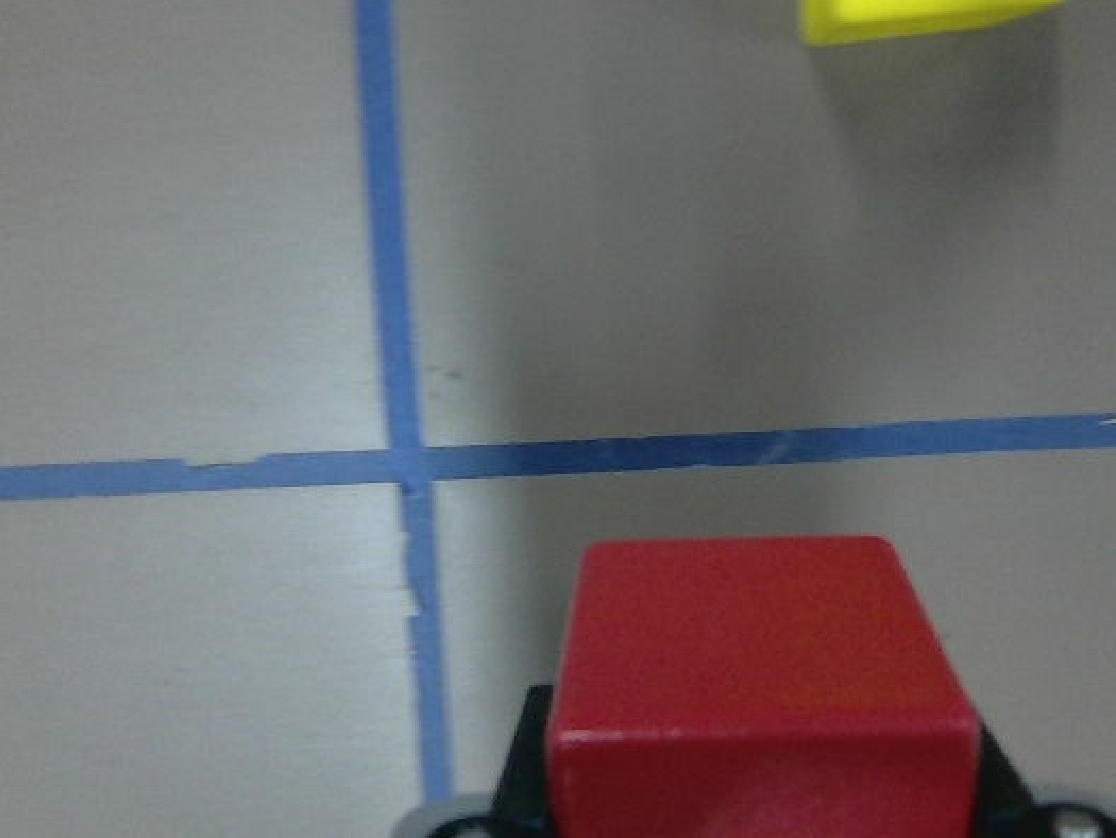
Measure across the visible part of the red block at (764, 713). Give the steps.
Actual span ≈ 4.7 cm
Edges: (553, 713), (974, 713)
Span in the image = 974 − 553 = 421 px
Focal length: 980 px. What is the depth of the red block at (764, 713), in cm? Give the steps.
Depth = focal length × actual span / span in the image = 980 × 4.7 / 421 = 10.9 cm
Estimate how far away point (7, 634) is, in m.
0.264
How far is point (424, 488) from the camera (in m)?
0.260
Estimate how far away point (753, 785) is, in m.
0.107
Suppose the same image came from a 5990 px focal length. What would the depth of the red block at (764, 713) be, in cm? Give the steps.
Depth = focal length × actual span / span in the image = 5990 × 4.7 / 421 = 66.9 cm
